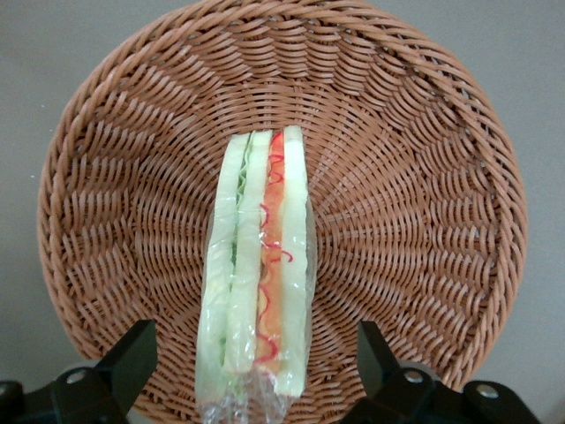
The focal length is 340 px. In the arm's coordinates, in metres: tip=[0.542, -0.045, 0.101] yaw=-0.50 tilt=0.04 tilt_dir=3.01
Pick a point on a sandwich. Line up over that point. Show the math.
Sandwich: at (256, 275)
Where the gripper would land: (259, 326)
Gap right in the image ~ 0.000 m
Gap up in the image ~ 0.026 m
Image right, in the arm's axes = (cos(yaw), sin(yaw)) = (cos(-0.50), sin(-0.50)) = (0.878, -0.479)
Image up, in the arm's axes = (-sin(yaw), cos(yaw)) = (0.479, 0.878)
Move = gap right * image right + gap up * image up = 0.000 * (0.878, -0.479) + 0.026 * (0.479, 0.878) = (0.012, 0.023) m
Goal = tip + move = (0.542, -0.045) + (0.012, 0.023) = (0.554, -0.022) m
Length of the move = sqrt(0.012**2 + 0.023**2) = 0.026 m
Lined up already (within 0.02 m)? 0.026 >= 0.02, so no
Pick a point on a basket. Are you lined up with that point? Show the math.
Basket: at (424, 177)
Where the gripper would land: (259, 326)
Gap right in the image ~ 0.108 m
Gap up in the image ~ 0.065 m
Image right, in the arm's axes = (cos(yaw), sin(yaw)) = (cos(-0.50), sin(-0.50)) = (0.878, -0.479)
Image up, in the arm's axes = (-sin(yaw), cos(yaw)) = (0.479, 0.878)
Move = gap right * image right + gap up * image up = 0.108 * (0.878, -0.479) + 0.065 * (0.479, 0.878) = (0.126, 0.005) m
Goal = tip + move = (0.542, -0.045) + (0.126, 0.005) = (0.668, -0.040) m
Length of the move = sqrt(0.126**2 + 0.005**2) = 0.126 m
Lined up (within 0.02 m)? 0.126 >= 0.02, so no
